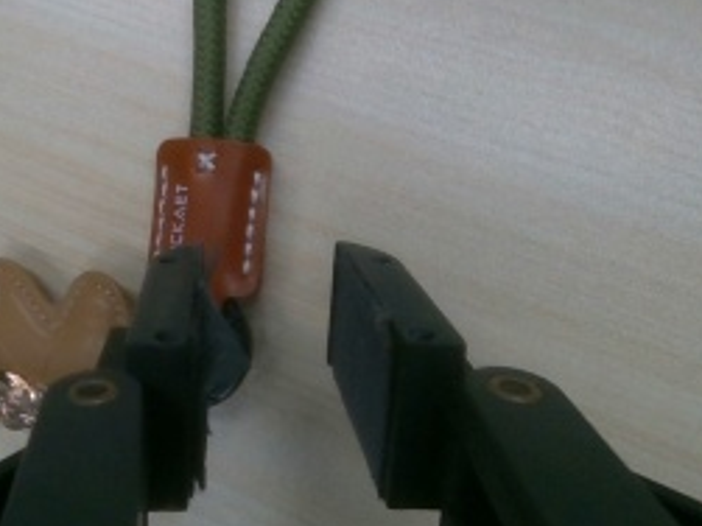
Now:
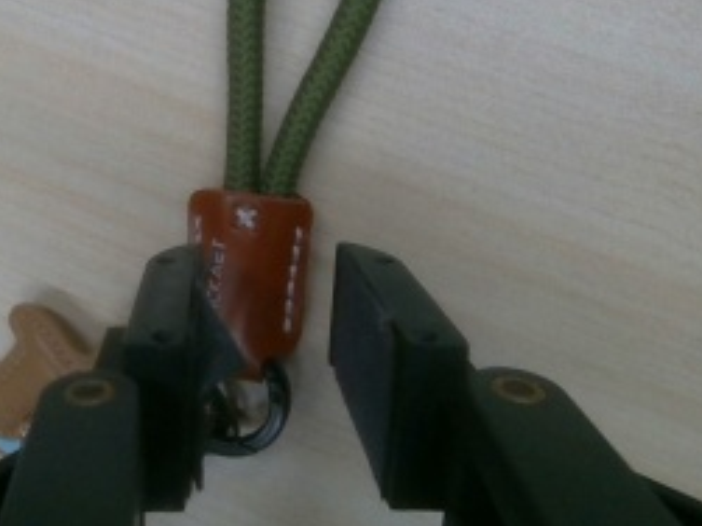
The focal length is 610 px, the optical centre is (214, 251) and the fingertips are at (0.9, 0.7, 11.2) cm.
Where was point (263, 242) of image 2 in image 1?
[223, 185]
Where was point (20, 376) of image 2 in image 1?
out of view
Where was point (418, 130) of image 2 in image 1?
[367, 85]
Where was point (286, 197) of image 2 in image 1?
[245, 142]
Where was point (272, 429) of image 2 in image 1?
[234, 378]
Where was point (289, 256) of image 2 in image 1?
[248, 199]
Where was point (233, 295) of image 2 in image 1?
[194, 235]
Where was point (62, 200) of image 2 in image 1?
[42, 161]
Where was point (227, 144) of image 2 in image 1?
[193, 104]
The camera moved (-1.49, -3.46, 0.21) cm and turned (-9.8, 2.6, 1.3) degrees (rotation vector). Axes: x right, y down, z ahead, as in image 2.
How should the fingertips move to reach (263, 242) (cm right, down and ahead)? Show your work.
Same point in image 1: (223, 185)
Lens distortion: small
Without the rotation = (223, 185) rotated by (9.8, -2.6, -1.3) degrees = (192, 76)
Shift in y = 76 - 242 = -166 px
Pixels from centre = 76 - 251 = -175 px
Depth = (focal length × move down - pixels from centre × move ahead) / shift = (610 × (-3.46) - (-175) × 0.21) / (-166) = (-2110.6 - (-36.75)) / (-166) = -2073.85 / (-166) = 12.5 cm
Right of the camera = (x - centre x) × depth / focal length = (263 - 214) × 12.5 / 610 = 1.0 cm
Down from the camera = (y - centre y) × depth / focal length = (242 - 251) × 12.5 / 610 = -0.2 cm
From the fingertips = (right, down, depth) - fingertips = (1.0, -0.2, 12.5) - (0.9, 0.7, 11.2) = (0.1, -0.9, 1.3) cm
Would closing now pinch that exact spot? maybe
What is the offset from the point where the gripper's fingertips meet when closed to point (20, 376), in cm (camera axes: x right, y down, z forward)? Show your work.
Same point in image 1: out of view, so can't triangulate
Depth by eye ≈ 14.8 cm
Right of the camera = (x - centre x) × depth / focal length = (20 - 214) × 14.8 / 610 = -4.7 cm
Down from the camera = (y - centre y) × depth / focal length = (376 - 251) × 14.8 / 610 = 3.0 cm
From the fingertips = (right, down, depth) - fingertips = (-4.7, 3.0, 14.8) - (0.9, 0.7, 11.2) = (-5.6, 2.3, 3.6) cm
Would closing now pinch that exact spot? no
